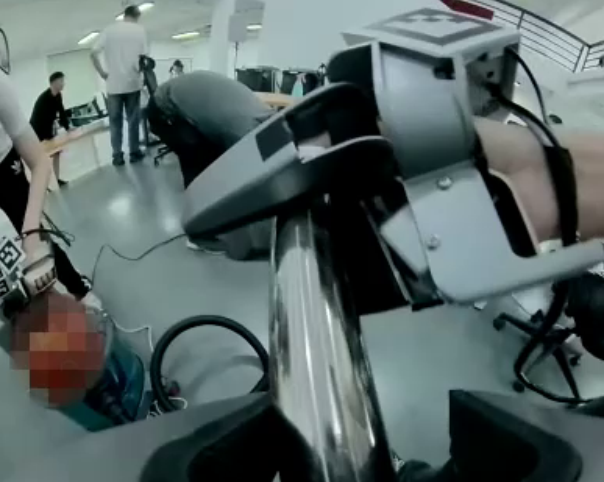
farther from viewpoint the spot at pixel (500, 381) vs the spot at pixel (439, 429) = The spot at pixel (500, 381)
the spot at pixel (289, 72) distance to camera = 334.4 cm
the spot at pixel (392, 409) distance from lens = 70.2 cm
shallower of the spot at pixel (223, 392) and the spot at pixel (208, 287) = The spot at pixel (223, 392)
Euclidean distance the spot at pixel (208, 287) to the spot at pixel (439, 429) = 123.9 cm
